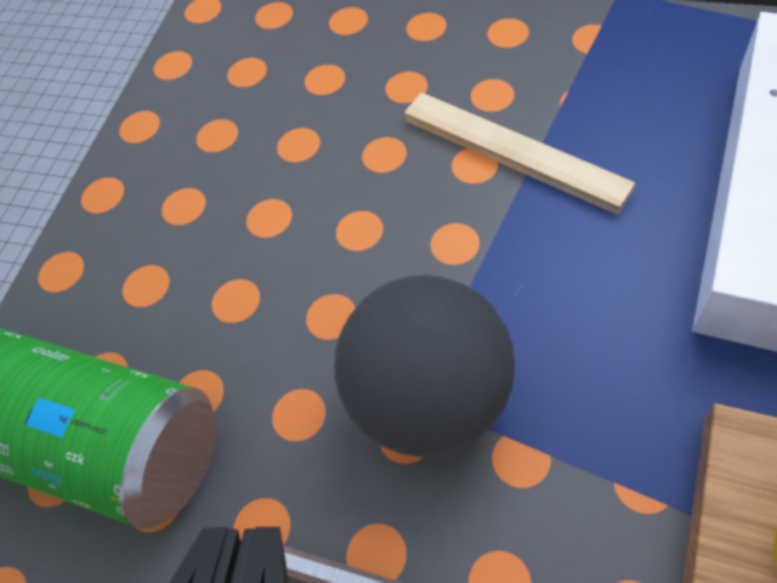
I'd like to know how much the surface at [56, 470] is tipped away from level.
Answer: 46°
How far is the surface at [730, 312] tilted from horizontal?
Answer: 90°
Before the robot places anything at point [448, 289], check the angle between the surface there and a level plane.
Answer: 39°
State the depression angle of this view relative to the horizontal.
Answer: 59°
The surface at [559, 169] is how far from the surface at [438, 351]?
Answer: 5.5 inches
